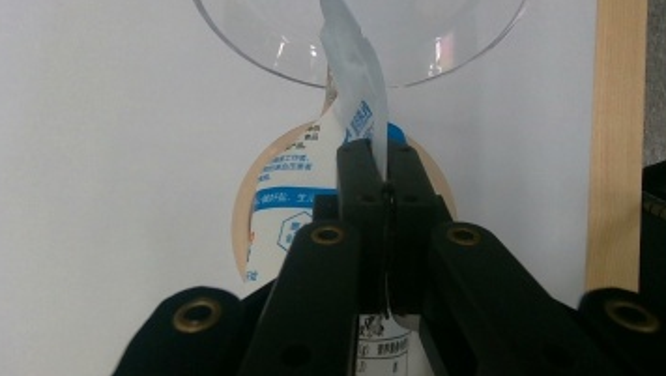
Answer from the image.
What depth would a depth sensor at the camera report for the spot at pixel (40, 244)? 236 mm
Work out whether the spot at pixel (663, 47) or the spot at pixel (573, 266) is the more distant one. the spot at pixel (663, 47)
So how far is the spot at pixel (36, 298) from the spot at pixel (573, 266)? 309 mm
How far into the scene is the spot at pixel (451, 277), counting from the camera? 68 mm
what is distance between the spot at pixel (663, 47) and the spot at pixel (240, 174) 1146 mm
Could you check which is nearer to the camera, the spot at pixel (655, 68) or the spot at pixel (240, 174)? the spot at pixel (240, 174)
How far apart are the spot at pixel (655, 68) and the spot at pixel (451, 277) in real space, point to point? 1182 mm
